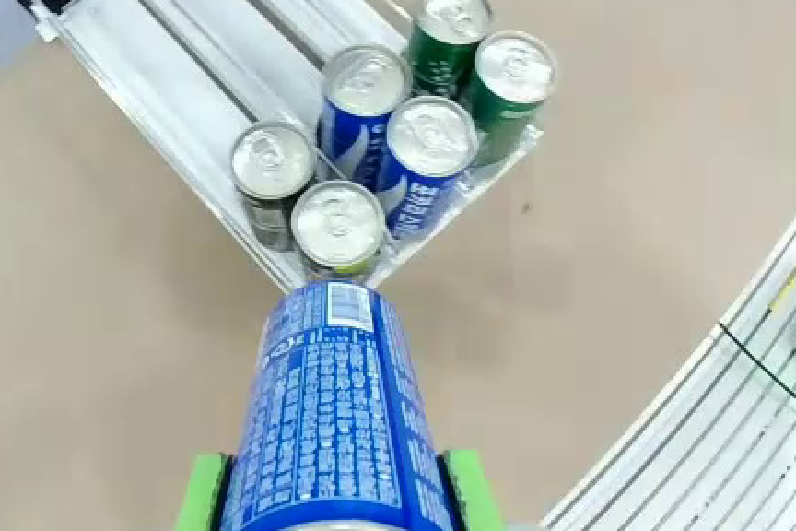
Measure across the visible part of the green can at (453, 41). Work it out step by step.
Physical size ≈ 4.0 cm
Opposite edges: (414, 29), (476, 48)
Apparent size = √((476 - 414)² + (48 - 29)²) = 65 px
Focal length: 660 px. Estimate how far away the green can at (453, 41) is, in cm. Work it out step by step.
Depth = focal length × physical size / apparent size = 660 × 4.0 / 65 = 40.6 cm
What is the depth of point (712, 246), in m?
0.516
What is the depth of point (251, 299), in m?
0.494
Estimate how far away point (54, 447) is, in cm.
46.5
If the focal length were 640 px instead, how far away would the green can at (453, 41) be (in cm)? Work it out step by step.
Depth = focal length × physical size / apparent size = 640 × 4.0 / 65 = 39.4 cm
